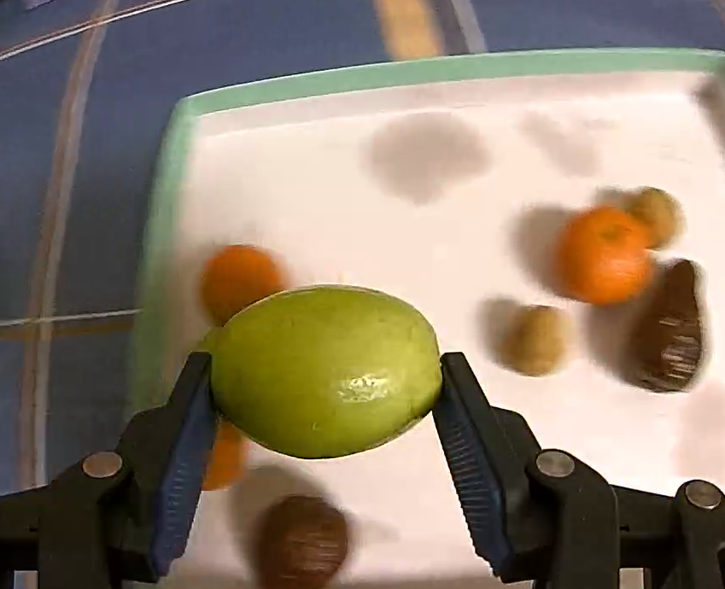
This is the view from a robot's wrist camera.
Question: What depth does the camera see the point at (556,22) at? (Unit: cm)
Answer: around 25.1 centimetres

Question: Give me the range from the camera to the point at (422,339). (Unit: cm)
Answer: around 10.7 centimetres

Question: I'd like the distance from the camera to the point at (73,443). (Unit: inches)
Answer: around 8.1 inches

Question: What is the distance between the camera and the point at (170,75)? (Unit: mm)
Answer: around 272 millimetres

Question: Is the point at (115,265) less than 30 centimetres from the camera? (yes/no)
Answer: yes

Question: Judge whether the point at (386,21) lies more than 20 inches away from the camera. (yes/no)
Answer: no

